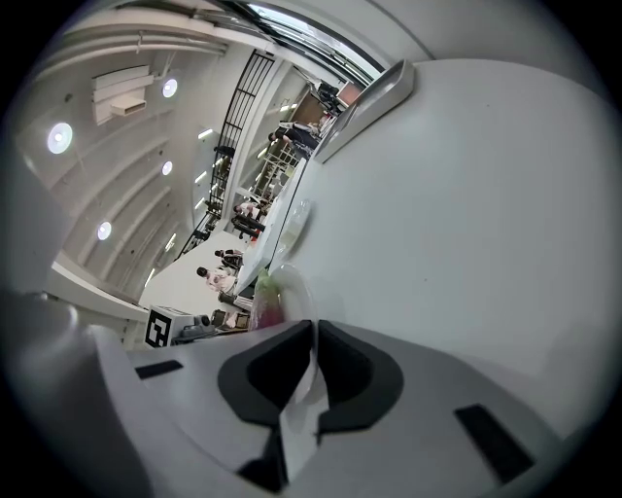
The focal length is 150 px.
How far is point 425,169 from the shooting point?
0.092 m

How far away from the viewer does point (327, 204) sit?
0.243 m

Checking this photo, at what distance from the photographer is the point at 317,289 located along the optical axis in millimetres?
168

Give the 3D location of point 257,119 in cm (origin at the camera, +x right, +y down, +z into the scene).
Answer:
(-178.0, -409.9, 353.4)

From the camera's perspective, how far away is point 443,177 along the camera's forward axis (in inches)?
2.97

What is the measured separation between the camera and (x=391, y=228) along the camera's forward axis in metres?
0.106

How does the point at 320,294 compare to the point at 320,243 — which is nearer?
the point at 320,294

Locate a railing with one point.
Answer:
[238,108]

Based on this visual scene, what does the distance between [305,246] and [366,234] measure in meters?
0.139

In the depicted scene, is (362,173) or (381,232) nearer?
(381,232)

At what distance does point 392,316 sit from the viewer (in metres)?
0.079

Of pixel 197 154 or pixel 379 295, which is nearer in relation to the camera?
pixel 379 295

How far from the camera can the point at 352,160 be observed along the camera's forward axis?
225mm

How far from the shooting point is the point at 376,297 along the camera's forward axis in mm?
96

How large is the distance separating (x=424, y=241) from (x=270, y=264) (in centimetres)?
42.7

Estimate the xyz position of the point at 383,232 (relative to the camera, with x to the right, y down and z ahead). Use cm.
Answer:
(5.6, -1.4, 11.2)

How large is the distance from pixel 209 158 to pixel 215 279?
444.1 centimetres

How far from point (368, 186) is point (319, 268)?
115 mm

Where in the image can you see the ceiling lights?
[61, 137]
